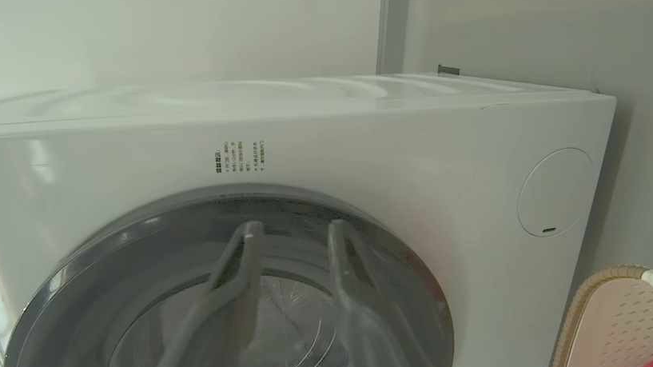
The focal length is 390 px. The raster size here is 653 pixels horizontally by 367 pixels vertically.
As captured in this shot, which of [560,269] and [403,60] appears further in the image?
[403,60]

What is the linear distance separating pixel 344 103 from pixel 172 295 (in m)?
0.282

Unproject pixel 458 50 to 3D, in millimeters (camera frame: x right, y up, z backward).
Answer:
(275, 275, -864)

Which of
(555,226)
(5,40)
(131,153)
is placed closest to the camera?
(131,153)

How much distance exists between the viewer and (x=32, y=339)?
36.1 cm

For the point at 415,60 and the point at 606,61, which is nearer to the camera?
the point at 606,61

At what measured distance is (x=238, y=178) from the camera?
0.395m

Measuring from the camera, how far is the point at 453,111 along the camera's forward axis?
43.5 centimetres

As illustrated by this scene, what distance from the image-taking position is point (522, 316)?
1.781 ft

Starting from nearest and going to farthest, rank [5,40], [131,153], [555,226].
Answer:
[131,153]
[555,226]
[5,40]

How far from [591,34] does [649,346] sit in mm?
401

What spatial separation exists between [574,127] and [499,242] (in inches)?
6.28

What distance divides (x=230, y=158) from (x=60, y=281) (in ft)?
0.658

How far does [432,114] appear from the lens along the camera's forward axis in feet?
1.409

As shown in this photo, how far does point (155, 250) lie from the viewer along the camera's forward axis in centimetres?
37.6

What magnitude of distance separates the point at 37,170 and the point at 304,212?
0.250 metres

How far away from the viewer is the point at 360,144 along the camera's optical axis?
0.418m

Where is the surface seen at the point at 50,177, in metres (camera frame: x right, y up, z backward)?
(-0.253, 0.006, -0.352)

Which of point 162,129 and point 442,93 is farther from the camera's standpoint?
point 442,93

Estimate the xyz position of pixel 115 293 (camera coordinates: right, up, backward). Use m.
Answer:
(-0.213, -0.110, -0.381)

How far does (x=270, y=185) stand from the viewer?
403mm

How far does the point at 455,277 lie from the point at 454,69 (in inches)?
21.20

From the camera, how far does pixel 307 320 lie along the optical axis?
0.503m
